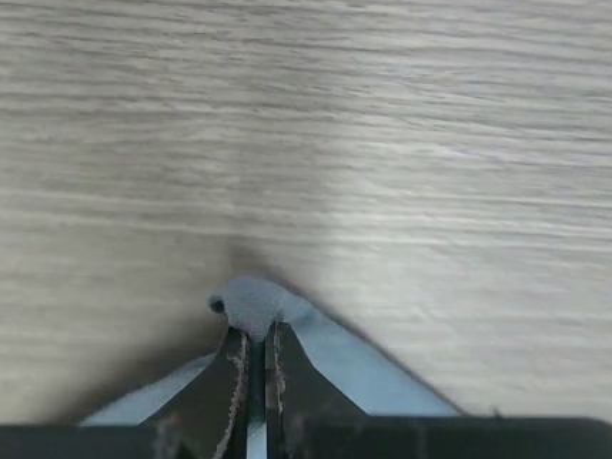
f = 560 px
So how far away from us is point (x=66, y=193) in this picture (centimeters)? 14.2 centimeters
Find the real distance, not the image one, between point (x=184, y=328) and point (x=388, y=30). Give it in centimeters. 9.8 centimeters
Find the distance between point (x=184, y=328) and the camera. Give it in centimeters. 16.0 centimeters
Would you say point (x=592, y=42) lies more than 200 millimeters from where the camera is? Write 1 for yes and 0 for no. 0
